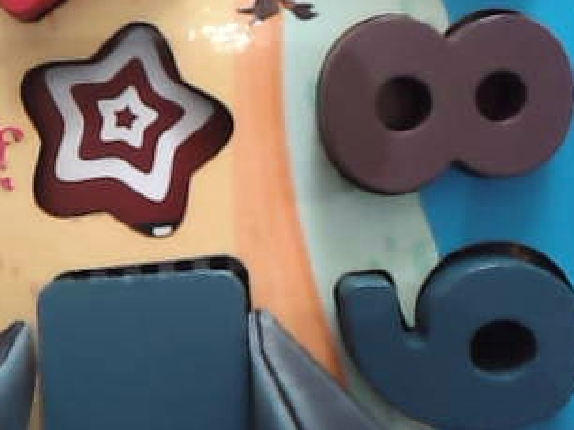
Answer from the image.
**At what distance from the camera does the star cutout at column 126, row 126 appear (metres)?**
about 0.134 m

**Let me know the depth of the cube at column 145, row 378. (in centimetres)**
about 11.8 cm

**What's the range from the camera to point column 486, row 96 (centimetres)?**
about 13.2 cm

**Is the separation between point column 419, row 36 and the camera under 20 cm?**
yes

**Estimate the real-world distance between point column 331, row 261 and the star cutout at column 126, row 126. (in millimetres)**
about 39 mm

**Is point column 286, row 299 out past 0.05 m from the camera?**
yes

